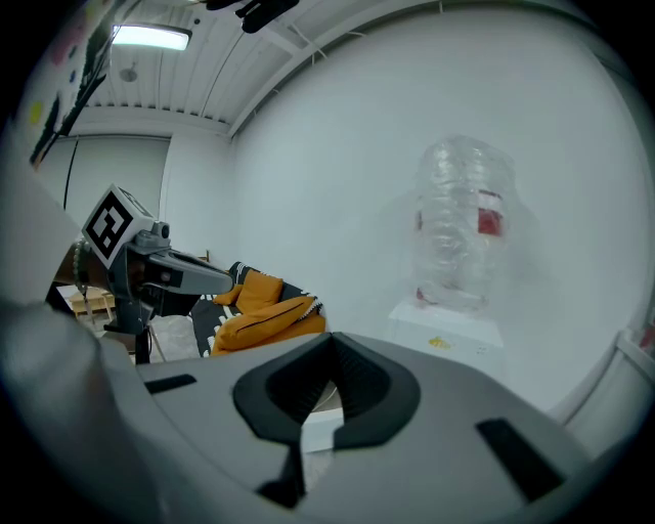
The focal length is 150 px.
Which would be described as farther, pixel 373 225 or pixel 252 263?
pixel 252 263

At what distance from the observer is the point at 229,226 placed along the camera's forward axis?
2.12 m

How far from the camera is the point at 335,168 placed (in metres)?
0.82

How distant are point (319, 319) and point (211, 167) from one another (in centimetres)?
271.4

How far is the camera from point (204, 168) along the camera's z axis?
5.788 feet

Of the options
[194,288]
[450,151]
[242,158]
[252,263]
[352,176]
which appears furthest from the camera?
[242,158]

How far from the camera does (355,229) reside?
2.496ft

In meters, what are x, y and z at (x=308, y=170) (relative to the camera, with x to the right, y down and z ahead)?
(-0.161, -0.596, 0.956)

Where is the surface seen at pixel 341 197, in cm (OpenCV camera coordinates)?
(4.8, -33.3, 80.1)

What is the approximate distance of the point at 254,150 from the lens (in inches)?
60.61

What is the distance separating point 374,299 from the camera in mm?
716

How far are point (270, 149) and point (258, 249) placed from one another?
100.6cm

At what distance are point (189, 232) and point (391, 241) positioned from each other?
2.55m

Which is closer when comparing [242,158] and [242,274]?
[242,274]

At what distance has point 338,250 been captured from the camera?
835 mm

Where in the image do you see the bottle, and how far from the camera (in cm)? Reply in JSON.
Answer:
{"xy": [460, 229], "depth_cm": 29.6}

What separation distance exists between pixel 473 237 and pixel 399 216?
14.42 inches

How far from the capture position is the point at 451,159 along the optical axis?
29.2 centimetres
